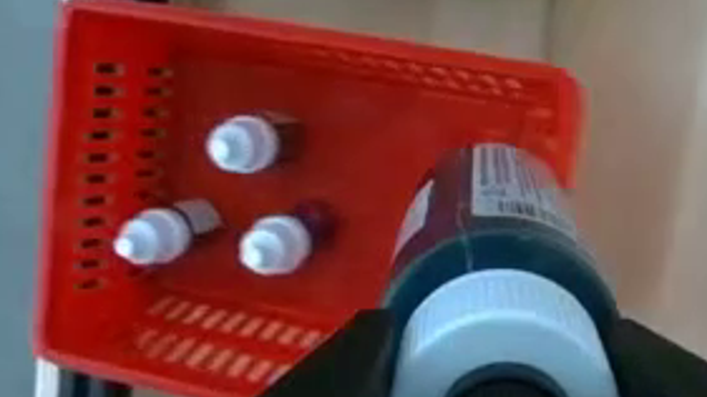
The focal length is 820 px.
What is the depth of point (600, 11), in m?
0.262
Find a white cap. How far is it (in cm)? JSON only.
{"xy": [278, 244], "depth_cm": 25.5}
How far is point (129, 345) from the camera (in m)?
0.266
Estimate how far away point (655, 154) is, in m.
0.265
